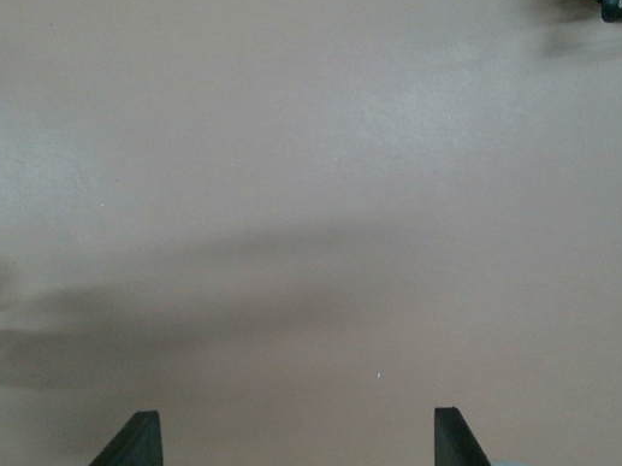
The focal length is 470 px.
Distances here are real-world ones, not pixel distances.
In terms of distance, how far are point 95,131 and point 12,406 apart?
429mm

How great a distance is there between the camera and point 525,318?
601mm

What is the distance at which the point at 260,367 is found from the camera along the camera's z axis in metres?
0.649

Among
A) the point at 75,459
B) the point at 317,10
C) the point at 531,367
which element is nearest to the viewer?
the point at 317,10

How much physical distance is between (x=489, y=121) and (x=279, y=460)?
21.60 inches

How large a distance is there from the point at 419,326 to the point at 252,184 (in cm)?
29.1

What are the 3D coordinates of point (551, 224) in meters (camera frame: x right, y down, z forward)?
(0.307, -0.011, 0.579)

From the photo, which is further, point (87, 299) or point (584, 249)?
point (87, 299)

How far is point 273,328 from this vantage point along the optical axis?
25.12 inches

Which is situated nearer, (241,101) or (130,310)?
(241,101)

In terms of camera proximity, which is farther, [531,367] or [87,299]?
[87,299]

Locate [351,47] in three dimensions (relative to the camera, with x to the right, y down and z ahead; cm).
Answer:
(5.0, -22.6, 57.2)

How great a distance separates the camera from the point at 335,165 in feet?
1.956

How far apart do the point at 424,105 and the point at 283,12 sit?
0.206 m

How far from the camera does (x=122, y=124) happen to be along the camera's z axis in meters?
0.616

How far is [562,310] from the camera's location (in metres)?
0.594

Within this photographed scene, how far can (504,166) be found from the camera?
574 millimetres

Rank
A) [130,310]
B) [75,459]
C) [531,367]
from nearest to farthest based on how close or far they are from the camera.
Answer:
[531,367] → [130,310] → [75,459]

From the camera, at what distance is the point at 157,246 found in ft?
2.089

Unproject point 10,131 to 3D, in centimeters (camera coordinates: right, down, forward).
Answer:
(-39.8, -13.4, 63.2)

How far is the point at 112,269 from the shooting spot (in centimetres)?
64.8

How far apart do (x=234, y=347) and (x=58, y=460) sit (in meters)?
0.337

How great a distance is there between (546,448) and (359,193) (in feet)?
1.456
